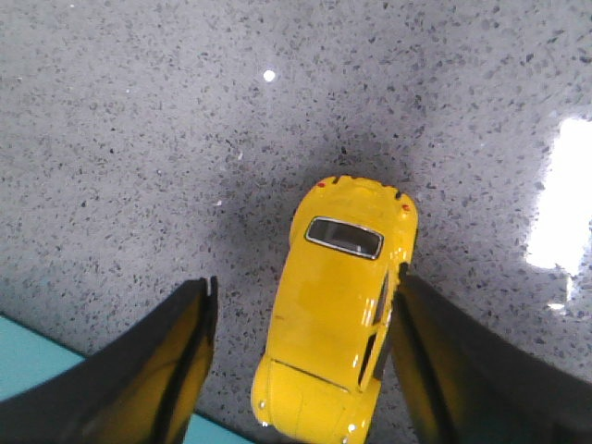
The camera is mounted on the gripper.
> Who's closer to the camera, point [416, 326] or point [525, 262]?
point [416, 326]
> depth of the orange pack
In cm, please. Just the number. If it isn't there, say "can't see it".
can't see it
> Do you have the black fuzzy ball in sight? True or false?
False.
> Find the beetle. Give the pixel, then the depth in cm. If it isn't there, say "can't see it".
[337, 305], 15.2 centimeters
